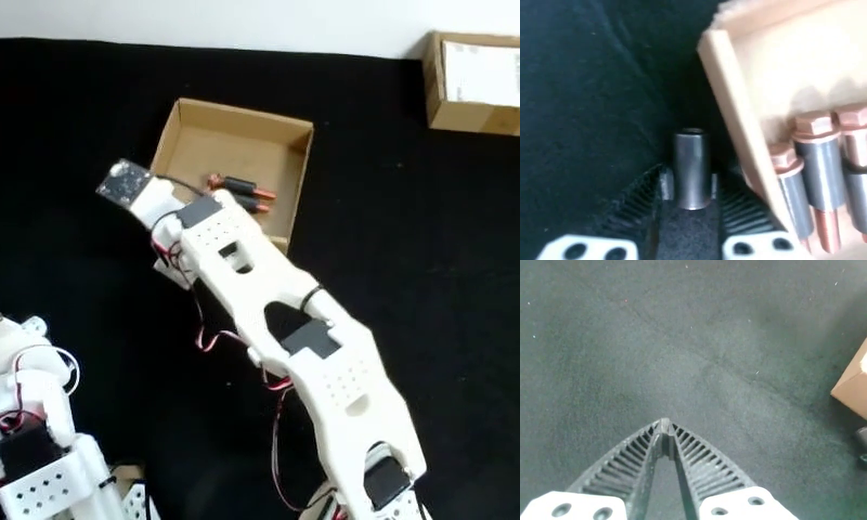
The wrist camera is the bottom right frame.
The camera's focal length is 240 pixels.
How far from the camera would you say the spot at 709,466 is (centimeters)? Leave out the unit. 9.5
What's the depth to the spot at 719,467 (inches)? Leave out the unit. 3.7
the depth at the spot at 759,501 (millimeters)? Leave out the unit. 79
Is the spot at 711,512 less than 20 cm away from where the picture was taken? yes
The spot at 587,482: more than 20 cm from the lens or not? no
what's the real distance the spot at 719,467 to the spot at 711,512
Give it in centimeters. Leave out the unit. 2.2
